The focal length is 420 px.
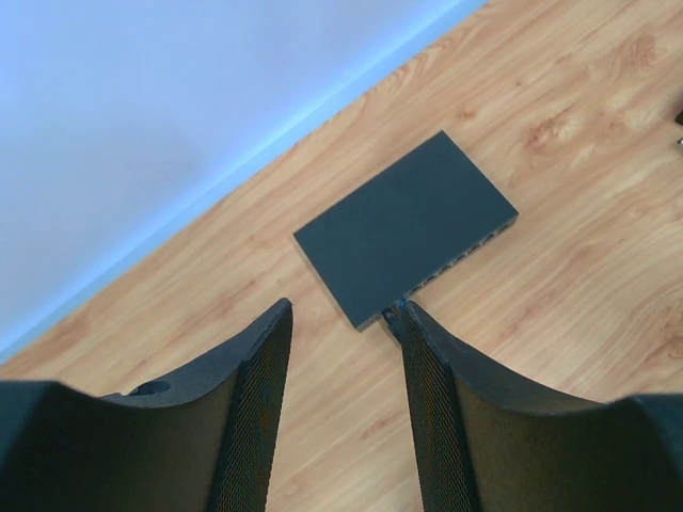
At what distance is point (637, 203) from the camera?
13.10 inches

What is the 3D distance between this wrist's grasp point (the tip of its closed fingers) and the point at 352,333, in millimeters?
205

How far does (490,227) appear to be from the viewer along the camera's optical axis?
326 millimetres

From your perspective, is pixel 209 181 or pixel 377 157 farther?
pixel 209 181

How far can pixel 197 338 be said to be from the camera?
37.6 centimetres

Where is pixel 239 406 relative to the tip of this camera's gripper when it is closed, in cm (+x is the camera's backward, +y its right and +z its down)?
(6.8, -2.0, 0.8)

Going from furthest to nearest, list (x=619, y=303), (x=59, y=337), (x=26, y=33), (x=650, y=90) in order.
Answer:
(x=59, y=337), (x=650, y=90), (x=619, y=303), (x=26, y=33)

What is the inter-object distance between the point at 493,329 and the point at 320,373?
0.472ft

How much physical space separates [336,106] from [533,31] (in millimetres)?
204

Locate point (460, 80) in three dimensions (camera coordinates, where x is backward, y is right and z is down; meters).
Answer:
(-0.400, 0.108, -0.173)

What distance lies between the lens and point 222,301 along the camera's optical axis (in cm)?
38.2

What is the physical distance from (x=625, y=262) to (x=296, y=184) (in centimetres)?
29.0

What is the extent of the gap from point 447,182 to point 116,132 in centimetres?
26.4

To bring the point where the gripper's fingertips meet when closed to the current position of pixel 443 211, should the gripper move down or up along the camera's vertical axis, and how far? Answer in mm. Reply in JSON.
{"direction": "up", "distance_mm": 59}

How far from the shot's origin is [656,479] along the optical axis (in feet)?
0.106

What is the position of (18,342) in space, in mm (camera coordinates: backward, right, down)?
(-415, -333, 85)

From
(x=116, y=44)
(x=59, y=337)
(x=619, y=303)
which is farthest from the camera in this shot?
(x=59, y=337)

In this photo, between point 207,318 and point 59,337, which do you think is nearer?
point 207,318

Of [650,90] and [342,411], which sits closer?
[342,411]

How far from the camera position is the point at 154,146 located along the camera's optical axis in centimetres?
35.4

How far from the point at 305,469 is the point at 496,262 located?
8.87 inches

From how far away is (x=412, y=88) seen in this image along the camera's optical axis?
40.9cm

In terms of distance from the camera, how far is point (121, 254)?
0.420m

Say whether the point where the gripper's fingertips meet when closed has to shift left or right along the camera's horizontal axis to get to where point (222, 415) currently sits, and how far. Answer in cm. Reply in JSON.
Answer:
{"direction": "left", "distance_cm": 2.0}

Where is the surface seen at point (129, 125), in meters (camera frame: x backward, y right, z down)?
(-0.319, -0.169, -0.103)

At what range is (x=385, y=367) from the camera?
33.5 centimetres

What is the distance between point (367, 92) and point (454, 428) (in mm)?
395
